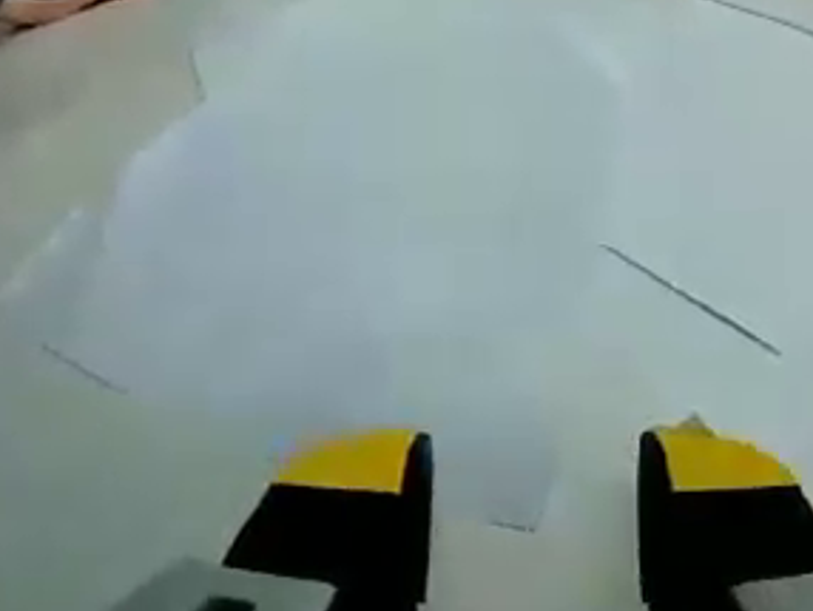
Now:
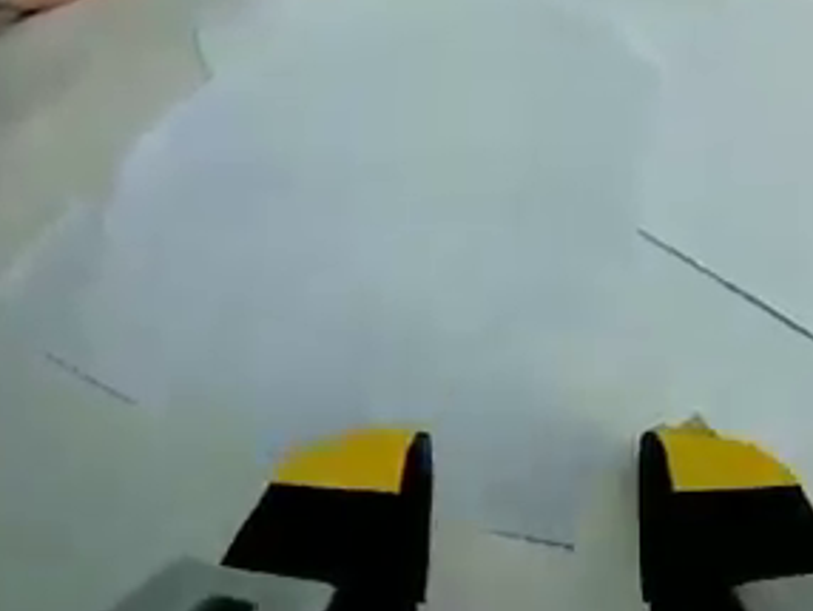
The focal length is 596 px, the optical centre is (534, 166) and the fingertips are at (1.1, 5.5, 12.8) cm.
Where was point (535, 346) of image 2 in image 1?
[513, 354]
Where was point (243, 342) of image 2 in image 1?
[237, 348]
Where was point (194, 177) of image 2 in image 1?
[191, 191]
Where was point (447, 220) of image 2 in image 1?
[430, 237]
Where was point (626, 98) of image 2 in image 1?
[602, 123]
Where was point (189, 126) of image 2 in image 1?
[185, 142]
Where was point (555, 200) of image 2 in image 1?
[531, 219]
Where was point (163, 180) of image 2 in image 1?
[160, 194]
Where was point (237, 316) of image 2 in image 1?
[231, 324]
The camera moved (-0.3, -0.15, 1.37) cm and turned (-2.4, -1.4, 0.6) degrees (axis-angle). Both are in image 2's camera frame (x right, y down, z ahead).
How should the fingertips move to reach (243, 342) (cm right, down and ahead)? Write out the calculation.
In image 1: (237, 348)
Lens distortion: too large to triangulate
Estimated depth ≈ 14.8 cm
Right of the camera ≈ -8.2 cm
Down from the camera ≈ 4.9 cm
Offset = (right, down, depth) - fingertips = (-8.2, 4.9, 14.8) - (1.1, 5.5, 12.8) = (-9.3, -0.6, 2.0) cm
Between the fingers? no
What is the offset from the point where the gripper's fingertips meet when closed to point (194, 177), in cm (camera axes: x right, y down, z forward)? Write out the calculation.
In image 1: (191, 191)
Lens distortion: too large to triangulate
Estimated depth ≈ 21.3 cm
Right of the camera ≈ -13.7 cm
Down from the camera ≈ 0.4 cm
Offset = (right, down, depth) - fingertips = (-13.7, 0.4, 21.3) - (1.1, 5.5, 12.8) = (-14.8, -5.1, 8.5) cm
Between the fingers? no
